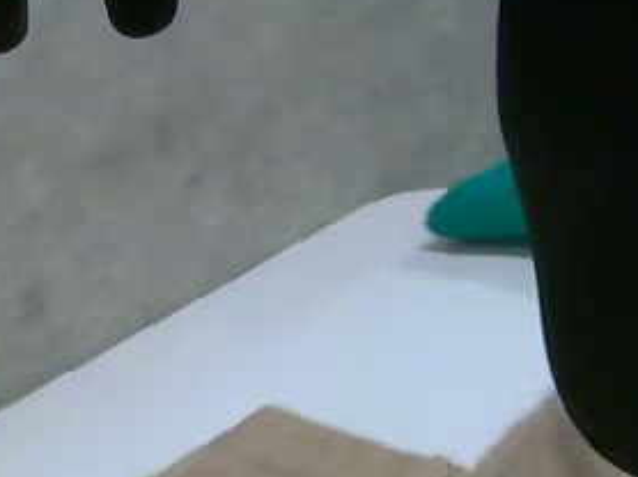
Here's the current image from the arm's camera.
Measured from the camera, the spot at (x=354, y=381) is 22.2 inches away.
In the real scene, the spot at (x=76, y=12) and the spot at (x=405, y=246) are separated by 13.9 inches, point to point.
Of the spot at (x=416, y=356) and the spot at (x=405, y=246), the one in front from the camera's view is the spot at (x=416, y=356).
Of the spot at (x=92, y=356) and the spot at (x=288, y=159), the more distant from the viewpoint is the spot at (x=288, y=159).
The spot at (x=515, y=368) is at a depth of 20.5 inches.
